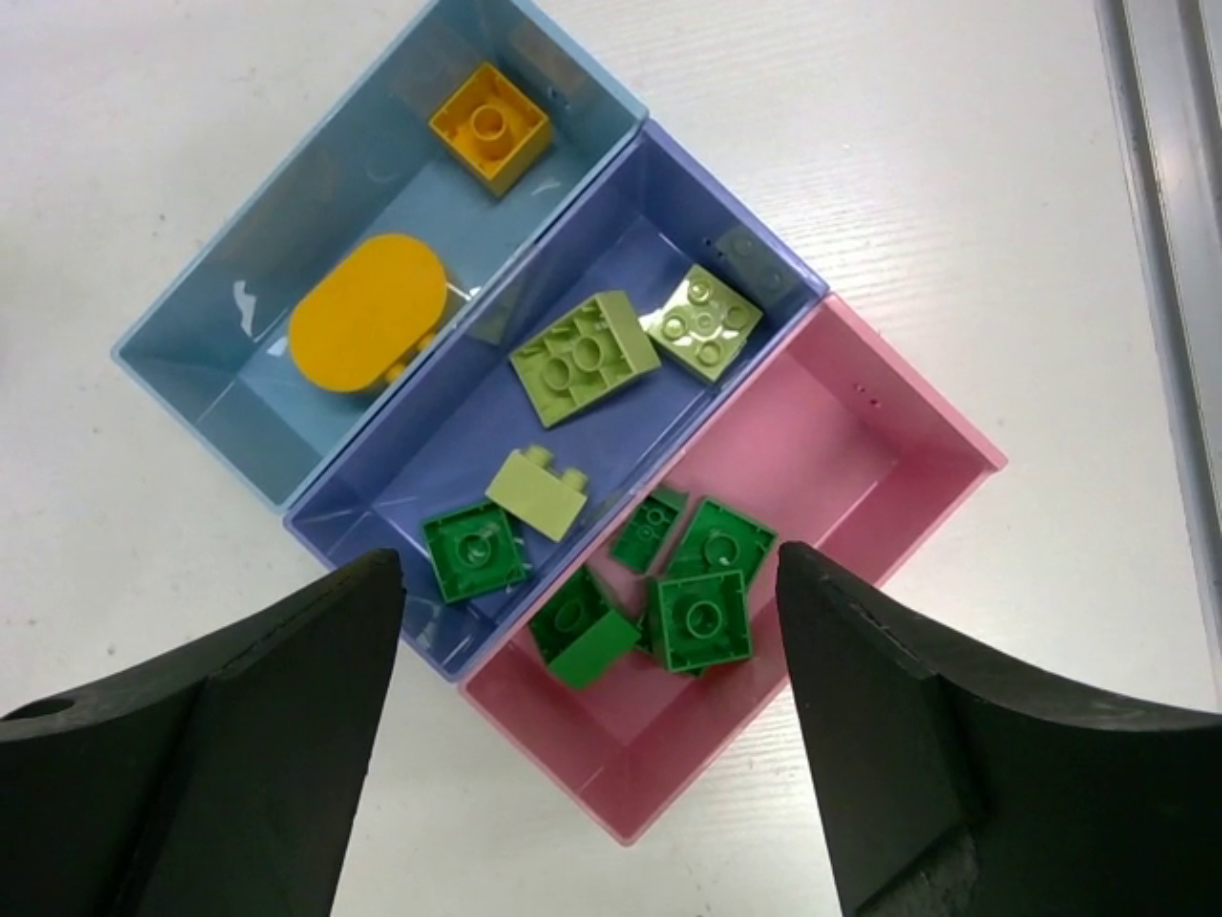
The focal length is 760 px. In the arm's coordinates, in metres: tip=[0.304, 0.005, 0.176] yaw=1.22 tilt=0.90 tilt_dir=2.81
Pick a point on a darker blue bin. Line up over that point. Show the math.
Darker blue bin: at (659, 220)
Where the gripper would land: (606, 533)
Offset right in the picture ≈ 0.019 m
Offset up in the picture ≈ 0.113 m
Picture right, in the arm's axes = (cos(yaw), sin(yaw)) = (cos(1.22), sin(1.22)) = (0.344, 0.939)
Picture up, in the arm's axes = (-sin(yaw), cos(yaw)) = (-0.939, 0.344)
Move = offset right · picture right + offset up · picture up = 0.019 · (0.344, 0.939) + 0.113 · (-0.939, 0.344) = (-0.100, 0.057) m
New position = tip + move = (0.304, 0.005) + (-0.100, 0.057) = (0.204, 0.062) m
Distance to move = √((-0.100)² + 0.057²) = 0.115 m
Lined up to begin with (within 0.02 m)? 0.115 ≥ 0.02, so no
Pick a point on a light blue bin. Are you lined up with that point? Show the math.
Light blue bin: at (382, 191)
Where the gripper would land: (606, 533)
Offset right in the picture ≈ -0.086 m
Offset up in the picture ≈ 0.126 m
Picture right, in the arm's axes = (cos(yaw), sin(yaw)) = (cos(1.22), sin(1.22)) = (0.344, 0.939)
Picture up, in the arm's axes = (-sin(yaw), cos(yaw)) = (-0.939, 0.344)
Move = offset right · picture right + offset up · picture up = -0.086 · (0.344, 0.939) + 0.126 · (-0.939, 0.344) = (-0.148, -0.037) m
New position = tip + move = (0.304, 0.005) + (-0.148, -0.037) = (0.156, -0.032) m
Distance to move = √((-0.148)² + (-0.037)²) = 0.153 m
Lined up (within 0.02 m)? 0.153 ≥ 0.02, so no
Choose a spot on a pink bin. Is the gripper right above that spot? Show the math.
Pink bin: at (842, 440)
Where the gripper would land: (606, 533)
Offset right in the picture ≈ 0.090 m
Offset up in the picture ≈ 0.031 m
Picture right, in the arm's axes = (cos(yaw), sin(yaw)) = (cos(1.22), sin(1.22)) = (0.344, 0.939)
Picture up, in the arm's axes = (-sin(yaw), cos(yaw)) = (-0.939, 0.344)
Move = offset right · picture right + offset up · picture up = 0.090 · (0.344, 0.939) + 0.031 · (-0.939, 0.344) = (0.002, 0.095) m
New position = tip + move = (0.304, 0.005) + (0.002, 0.095) = (0.306, 0.100) m
Distance to move = √(0.002² + 0.095²) = 0.095 m
Lined up (within 0.02 m)? 0.095 ≥ 0.02, so no
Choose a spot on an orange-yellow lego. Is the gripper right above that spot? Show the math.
Orange-yellow lego: at (489, 123)
Where the gripper would land: (606, 533)
Offset right in the picture ≈ -0.044 m
Offset up in the picture ≈ 0.150 m
Picture right, in the arm's axes = (cos(yaw), sin(yaw)) = (cos(1.22), sin(1.22)) = (0.344, 0.939)
Picture up, in the arm's axes = (-sin(yaw), cos(yaw)) = (-0.939, 0.344)
Move = offset right · picture right + offset up · picture up = -0.044 · (0.344, 0.939) + 0.150 · (-0.939, 0.344) = (-0.156, 0.010) m
New position = tip + move = (0.304, 0.005) + (-0.156, 0.010) = (0.148, 0.015) m
Distance to move = √((-0.156)² + 0.010²) = 0.156 m
Lined up (within 0.02 m)? 0.156 ≥ 0.02, so no
